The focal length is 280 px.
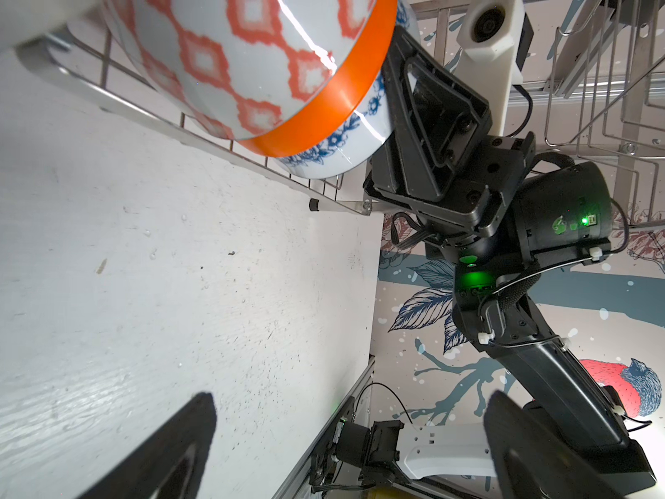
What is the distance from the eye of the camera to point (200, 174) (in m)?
0.215

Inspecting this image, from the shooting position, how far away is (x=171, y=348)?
21.0 cm

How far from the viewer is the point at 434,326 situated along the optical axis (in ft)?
2.594

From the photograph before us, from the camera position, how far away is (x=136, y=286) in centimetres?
18.2

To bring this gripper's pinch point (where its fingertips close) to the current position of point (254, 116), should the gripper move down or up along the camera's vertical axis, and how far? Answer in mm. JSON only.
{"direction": "up", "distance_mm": 93}

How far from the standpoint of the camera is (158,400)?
20.6 centimetres

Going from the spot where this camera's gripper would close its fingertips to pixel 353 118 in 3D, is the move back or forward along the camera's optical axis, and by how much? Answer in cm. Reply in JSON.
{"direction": "forward", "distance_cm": 3.5}

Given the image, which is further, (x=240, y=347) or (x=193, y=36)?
(x=240, y=347)

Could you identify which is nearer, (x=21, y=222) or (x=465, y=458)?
(x=21, y=222)

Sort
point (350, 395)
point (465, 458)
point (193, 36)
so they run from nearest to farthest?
point (193, 36) < point (465, 458) < point (350, 395)

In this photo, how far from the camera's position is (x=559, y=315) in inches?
26.27

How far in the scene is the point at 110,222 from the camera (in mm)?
165

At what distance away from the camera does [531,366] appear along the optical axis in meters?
0.269

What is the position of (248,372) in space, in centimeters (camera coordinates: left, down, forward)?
(8.5, 11.8, 29.7)

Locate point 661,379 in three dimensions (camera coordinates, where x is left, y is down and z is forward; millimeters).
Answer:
(-735, 271, 589)

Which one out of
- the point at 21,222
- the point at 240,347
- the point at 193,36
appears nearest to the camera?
the point at 193,36

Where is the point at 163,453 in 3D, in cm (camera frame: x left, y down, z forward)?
(4.2, 4.7, 7.3)

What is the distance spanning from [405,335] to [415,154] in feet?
2.476

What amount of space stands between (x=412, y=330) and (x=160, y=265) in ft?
2.443

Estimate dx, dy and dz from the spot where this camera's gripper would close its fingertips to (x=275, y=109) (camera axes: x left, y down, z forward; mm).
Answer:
(24, -94, 3)

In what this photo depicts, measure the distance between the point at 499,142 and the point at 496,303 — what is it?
13.2 centimetres

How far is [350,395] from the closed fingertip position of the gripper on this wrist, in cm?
62.3

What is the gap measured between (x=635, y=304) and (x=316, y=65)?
2.915 feet

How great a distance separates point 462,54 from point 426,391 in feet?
2.675

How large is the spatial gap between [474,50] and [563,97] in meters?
0.702

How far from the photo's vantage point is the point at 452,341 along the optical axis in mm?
771

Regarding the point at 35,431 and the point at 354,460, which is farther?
the point at 354,460
